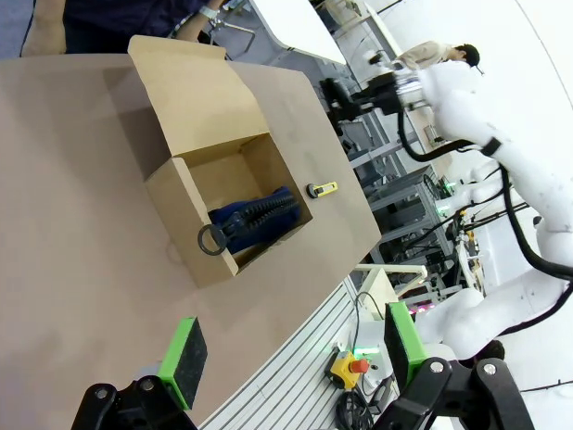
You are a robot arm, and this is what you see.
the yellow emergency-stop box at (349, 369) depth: 81 centimeters
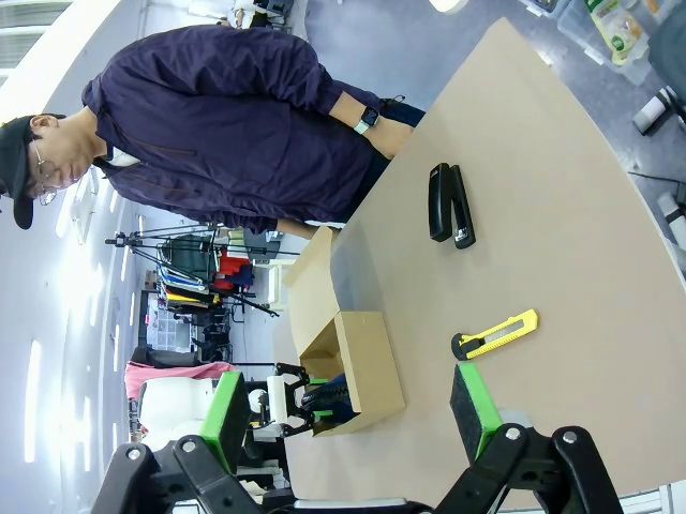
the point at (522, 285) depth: 42 centimeters
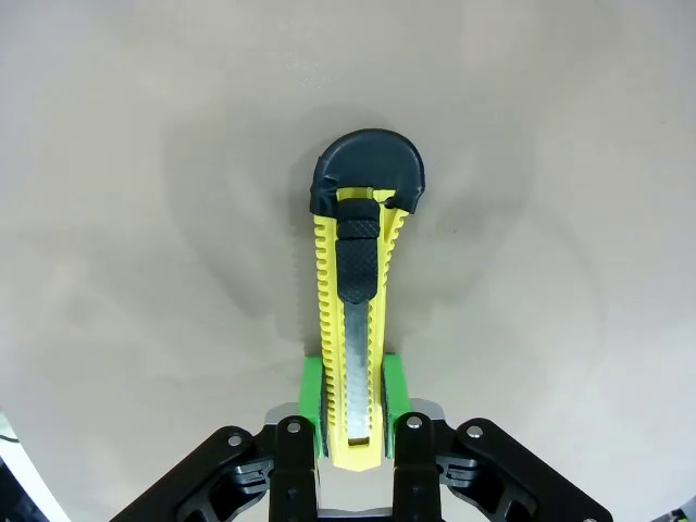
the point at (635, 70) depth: 12 centimeters
